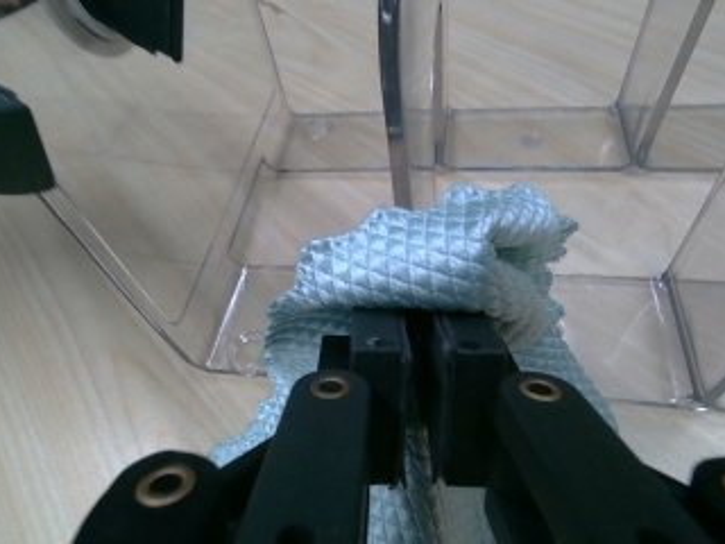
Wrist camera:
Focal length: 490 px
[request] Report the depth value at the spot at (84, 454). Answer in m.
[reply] 0.161 meters
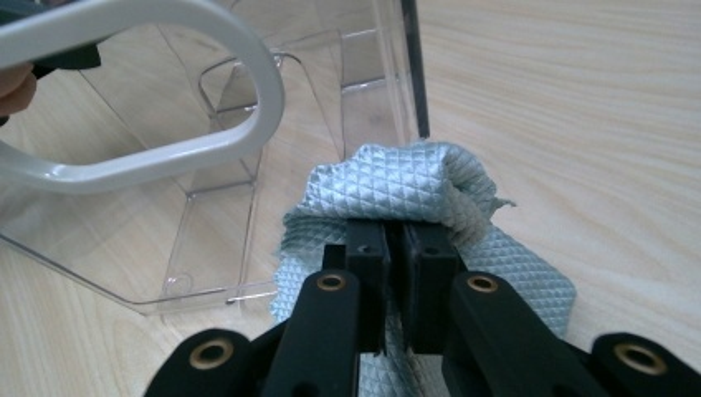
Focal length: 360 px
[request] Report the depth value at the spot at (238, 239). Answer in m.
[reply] 0.200 meters
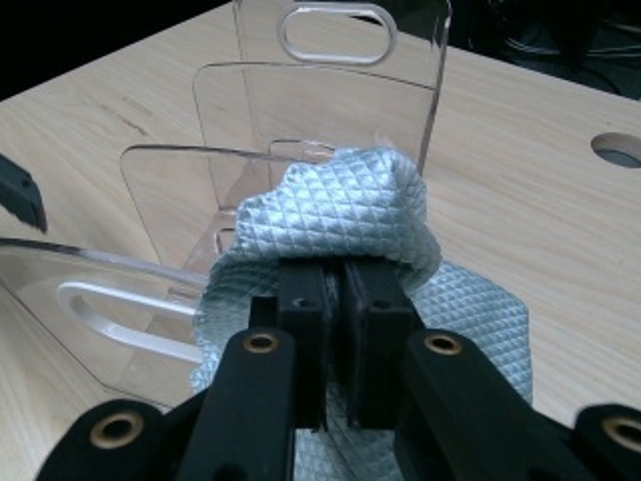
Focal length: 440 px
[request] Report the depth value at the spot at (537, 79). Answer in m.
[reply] 0.471 meters
